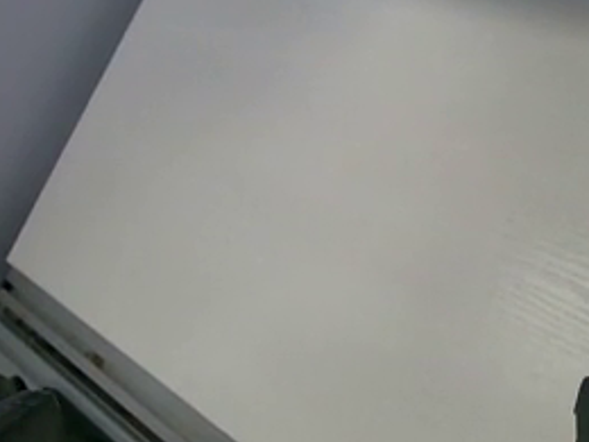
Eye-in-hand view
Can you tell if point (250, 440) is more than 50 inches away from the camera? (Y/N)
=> N
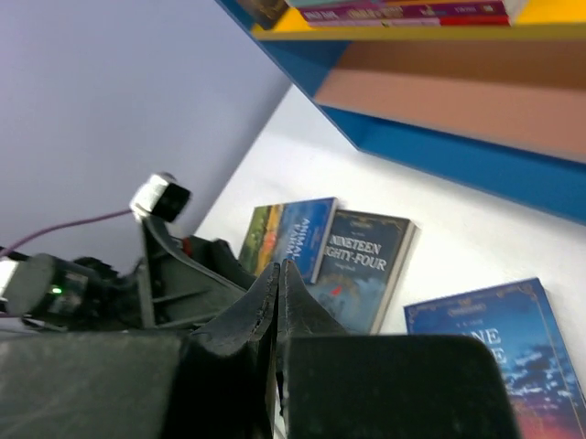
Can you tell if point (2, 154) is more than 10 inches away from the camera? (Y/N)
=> Y
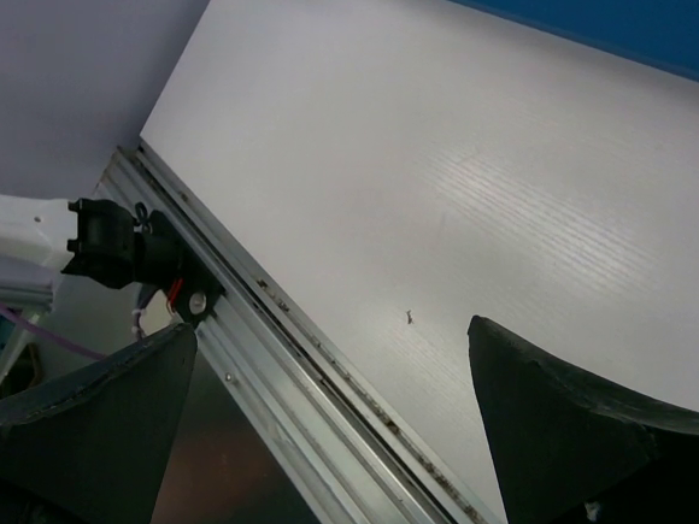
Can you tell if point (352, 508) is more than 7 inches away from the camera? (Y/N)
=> Y
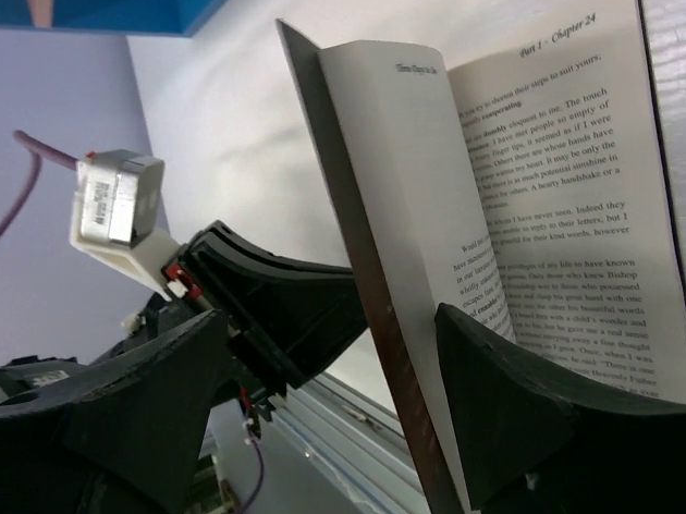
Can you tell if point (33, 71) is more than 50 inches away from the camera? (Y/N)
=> N
